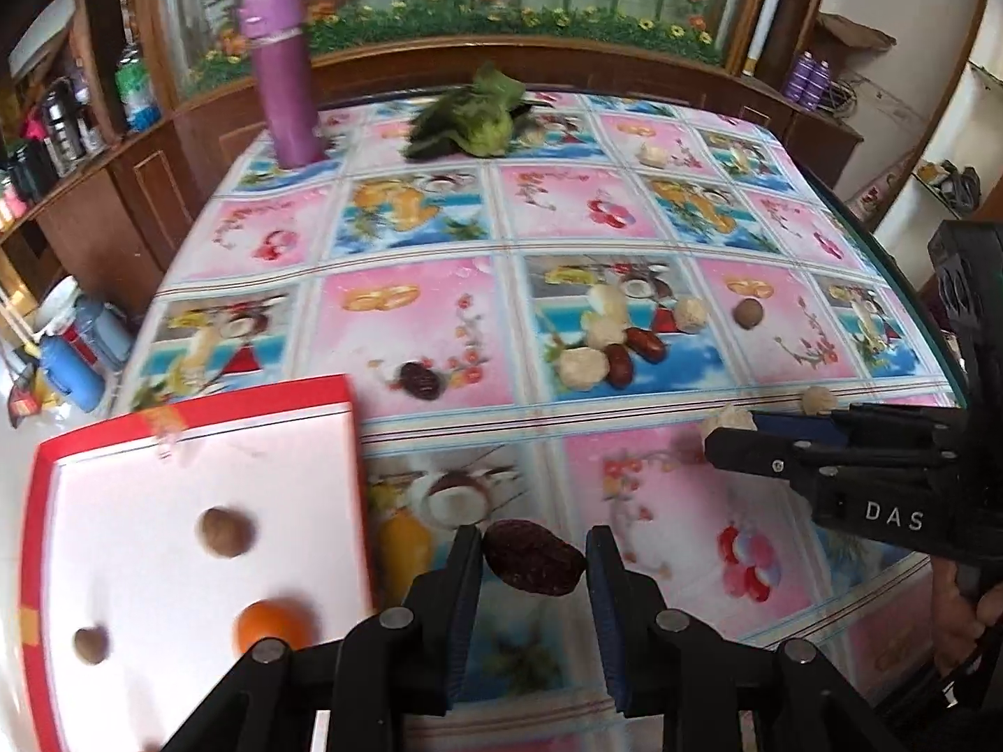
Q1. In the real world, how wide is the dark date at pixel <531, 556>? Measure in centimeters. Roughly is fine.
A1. 2

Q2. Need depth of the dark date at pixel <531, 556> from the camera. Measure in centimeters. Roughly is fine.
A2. 12

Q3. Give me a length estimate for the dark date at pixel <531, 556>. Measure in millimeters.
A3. 31

